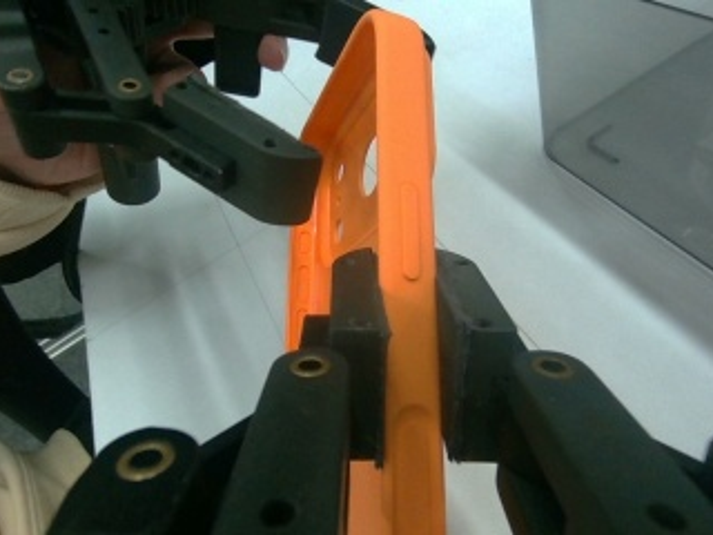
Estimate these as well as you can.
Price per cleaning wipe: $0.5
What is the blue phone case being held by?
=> The phone case is orange, not blue, and it is held between black gripper jaws.
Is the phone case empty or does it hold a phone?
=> The phone case is empty, with no phone inside it.
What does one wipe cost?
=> $0.5 per wipe
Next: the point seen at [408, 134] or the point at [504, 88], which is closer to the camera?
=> point seen at [408, 134]
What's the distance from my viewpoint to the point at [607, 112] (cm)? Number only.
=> 18.9
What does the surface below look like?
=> It is a smooth white or pale grey tabletop with thin lines across it.
